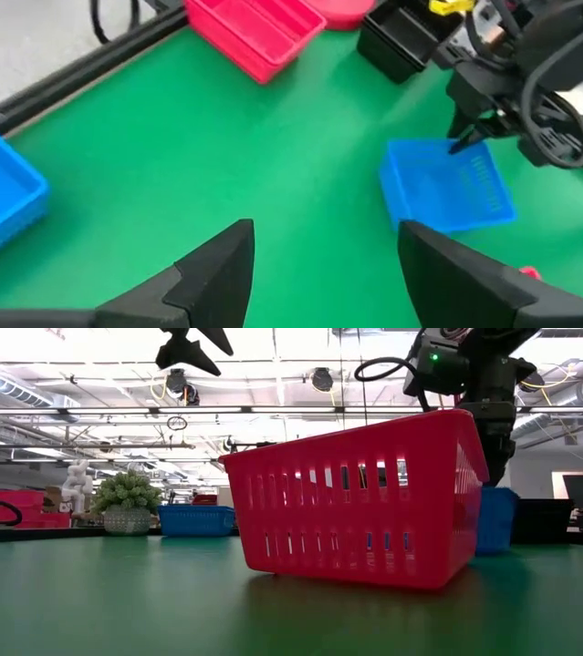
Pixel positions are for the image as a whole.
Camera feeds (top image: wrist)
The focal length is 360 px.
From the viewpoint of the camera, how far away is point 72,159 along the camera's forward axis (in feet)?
1.199

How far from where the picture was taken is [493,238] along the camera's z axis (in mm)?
470

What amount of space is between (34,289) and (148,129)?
18.6cm

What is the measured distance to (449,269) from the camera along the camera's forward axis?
0.076 meters

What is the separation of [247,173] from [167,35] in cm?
21.0

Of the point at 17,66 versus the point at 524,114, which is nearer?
the point at 524,114

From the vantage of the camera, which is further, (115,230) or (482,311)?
(115,230)

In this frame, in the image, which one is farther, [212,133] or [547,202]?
[547,202]

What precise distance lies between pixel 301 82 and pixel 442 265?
43.5 cm

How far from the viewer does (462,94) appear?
1.177ft

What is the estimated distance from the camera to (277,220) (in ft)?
1.307

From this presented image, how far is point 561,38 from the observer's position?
283mm

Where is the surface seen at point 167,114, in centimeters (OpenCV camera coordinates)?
(-14.4, -5.7, 41.6)

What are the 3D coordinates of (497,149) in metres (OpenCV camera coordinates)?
(0.314, -0.023, 0.544)

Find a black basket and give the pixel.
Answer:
(397, 34)

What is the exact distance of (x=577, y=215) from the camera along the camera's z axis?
1.744 ft

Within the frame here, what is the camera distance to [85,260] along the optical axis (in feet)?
1.080

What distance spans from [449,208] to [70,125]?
461 mm
